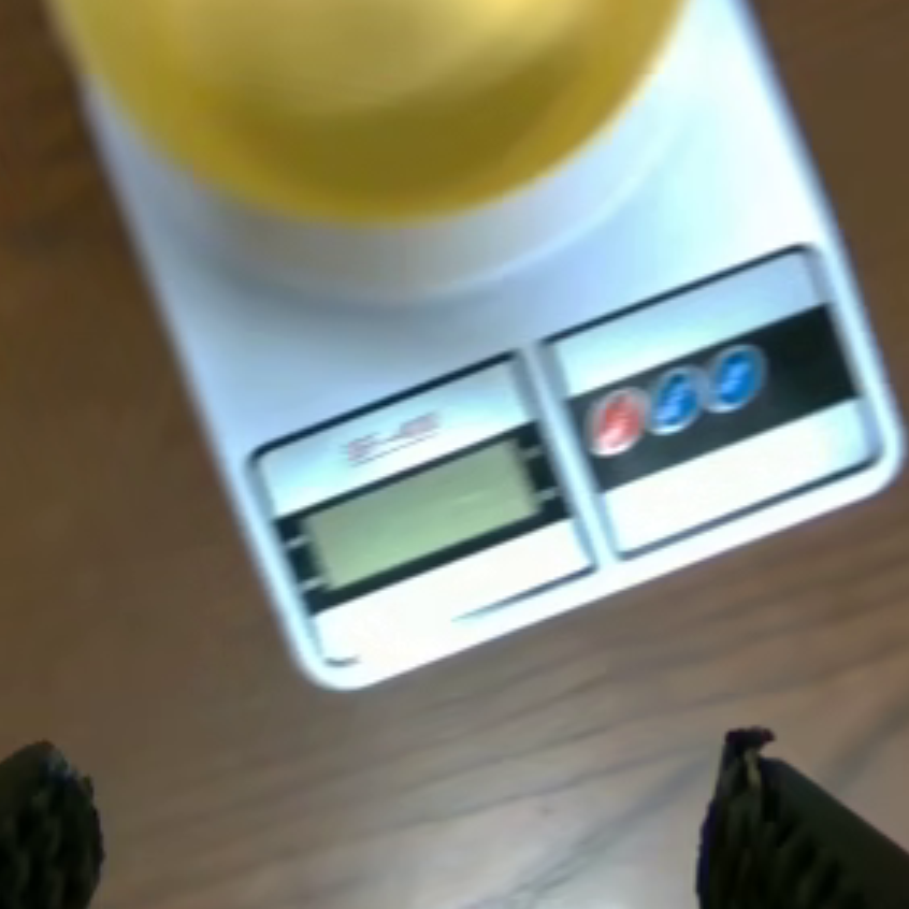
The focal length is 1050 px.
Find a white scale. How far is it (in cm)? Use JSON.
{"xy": [510, 436], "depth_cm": 24.4}
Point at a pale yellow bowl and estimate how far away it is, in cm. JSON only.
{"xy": [369, 33], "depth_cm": 22.7}
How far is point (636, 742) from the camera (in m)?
0.260
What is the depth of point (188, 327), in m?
0.243
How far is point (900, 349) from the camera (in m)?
0.262
